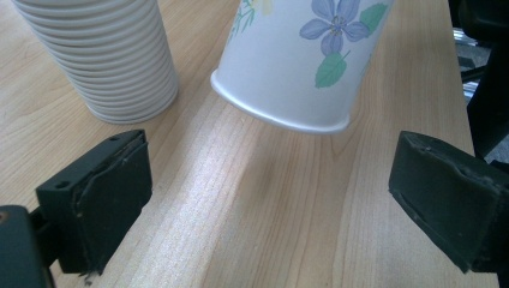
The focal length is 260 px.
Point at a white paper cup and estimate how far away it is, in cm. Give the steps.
Location: (288, 75)
Edge pixels: (233, 25), (362, 73)
Apparent size = sqrt((362 - 233)**2 + (73 - 25)**2) = 138 px
Actual size ~ 5.8 cm
Distance = focal length * actual size / apparent size = 260 * 5.8 / 138 = 10.9 cm
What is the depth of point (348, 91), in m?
0.11
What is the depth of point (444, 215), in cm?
6.2
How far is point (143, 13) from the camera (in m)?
0.15
